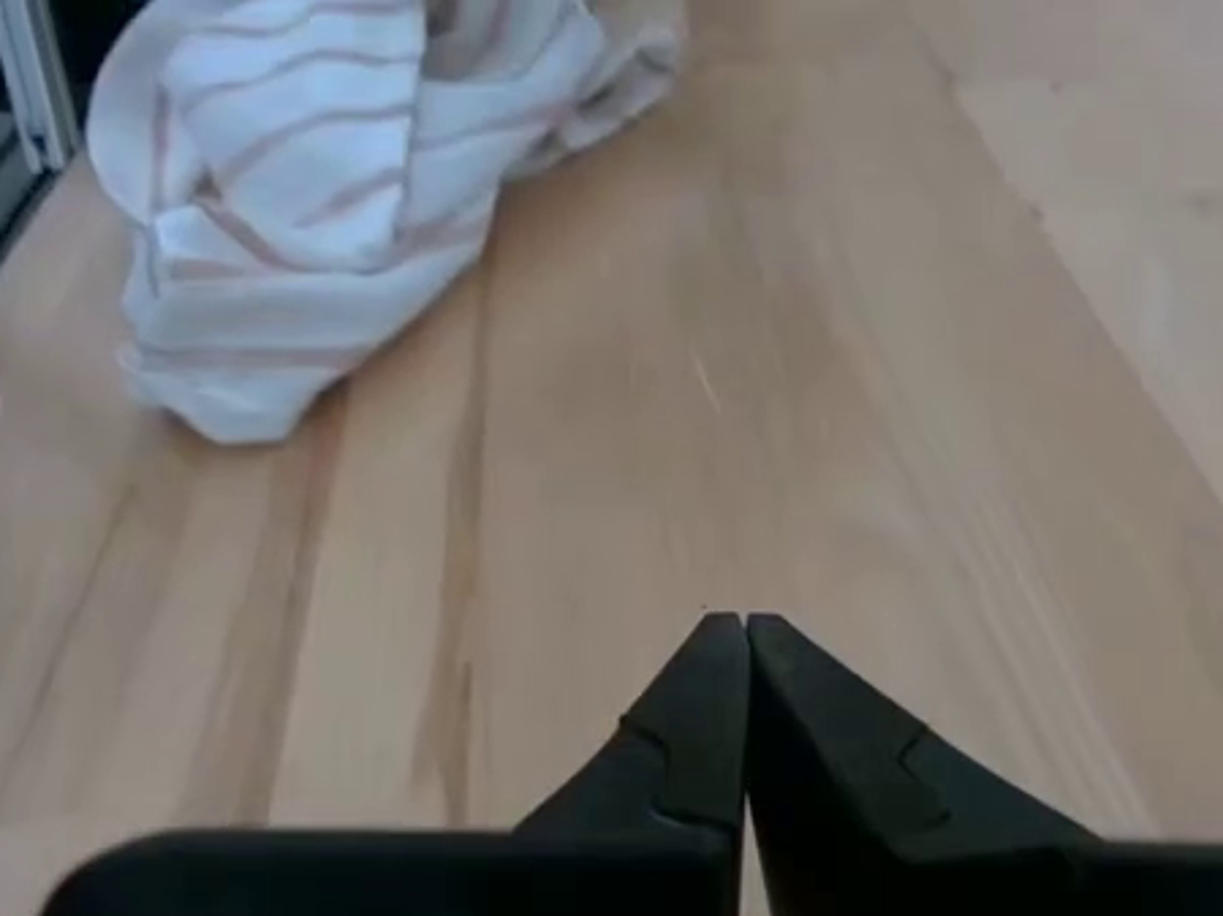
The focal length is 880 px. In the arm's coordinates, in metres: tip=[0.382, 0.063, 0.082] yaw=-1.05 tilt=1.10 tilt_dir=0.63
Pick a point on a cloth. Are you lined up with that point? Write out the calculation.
Cloth: pixel (316, 126)
Where the gripper would land if lowered straight down: (815, 876)
Offset right in the picture ≈ -0.141 m
Offset up in the picture ≈ 0.239 m
Picture right, in the arm's axes = (cos(yaw), sin(yaw)) = (cos(-1.05), sin(-1.05)) = (0.498, -0.867)
Picture up, in the arm's axes = (-sin(yaw), cos(yaw)) = (0.867, 0.498)
Move = offset right * picture right + offset up * picture up = -0.141 * (0.498, -0.867) + 0.239 * (0.867, 0.498) = (0.137, 0.241) m
Target = tip + move = (0.382, 0.063) + (0.137, 0.241) = (0.519, 0.304) m
Length of the move = sqrt(0.137^2 + 0.241^2) = 0.277 m
Lined up (within 0.02 m)? 0.277 >= 0.02, so no
